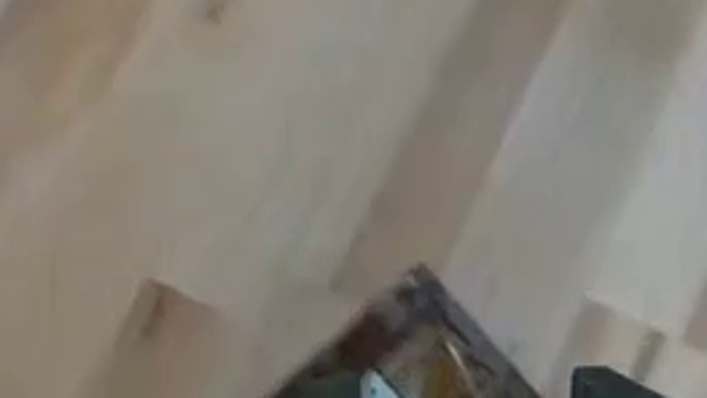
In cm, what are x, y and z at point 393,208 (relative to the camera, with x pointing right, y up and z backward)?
(1.3, -0.3, -28.6)

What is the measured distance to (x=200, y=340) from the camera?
0.279 m

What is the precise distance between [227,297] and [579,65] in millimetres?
140

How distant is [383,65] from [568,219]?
0.081m

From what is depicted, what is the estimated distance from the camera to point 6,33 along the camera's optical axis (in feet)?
1.027

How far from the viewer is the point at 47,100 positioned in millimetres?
305

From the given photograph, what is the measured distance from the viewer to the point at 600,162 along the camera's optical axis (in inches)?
11.23

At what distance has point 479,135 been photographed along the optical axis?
0.291 meters

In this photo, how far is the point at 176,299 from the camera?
0.283 meters

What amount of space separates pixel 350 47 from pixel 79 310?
12.6cm

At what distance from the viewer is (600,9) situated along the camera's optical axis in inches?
11.80

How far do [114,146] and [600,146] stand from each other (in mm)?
163

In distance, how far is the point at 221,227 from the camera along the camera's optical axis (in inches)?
11.35

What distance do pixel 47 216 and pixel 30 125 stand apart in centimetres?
3.3

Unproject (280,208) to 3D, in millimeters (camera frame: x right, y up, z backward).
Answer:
(-24, -3, -288)

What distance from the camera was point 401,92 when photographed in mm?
296

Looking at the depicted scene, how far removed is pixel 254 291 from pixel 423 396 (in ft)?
0.210

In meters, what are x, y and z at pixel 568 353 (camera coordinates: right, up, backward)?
(0.067, -0.049, -0.269)
